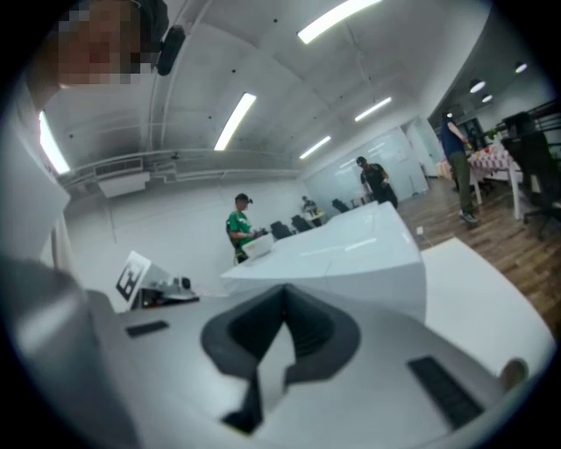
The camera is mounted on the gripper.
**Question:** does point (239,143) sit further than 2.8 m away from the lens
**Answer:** Yes

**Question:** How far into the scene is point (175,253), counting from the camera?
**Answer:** 2.23 m

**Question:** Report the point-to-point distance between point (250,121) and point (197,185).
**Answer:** 2.17 m

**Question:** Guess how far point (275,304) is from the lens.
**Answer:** 0.09 m

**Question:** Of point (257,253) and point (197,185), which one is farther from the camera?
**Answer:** Point (197,185)

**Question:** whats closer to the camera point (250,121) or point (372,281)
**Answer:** Point (372,281)

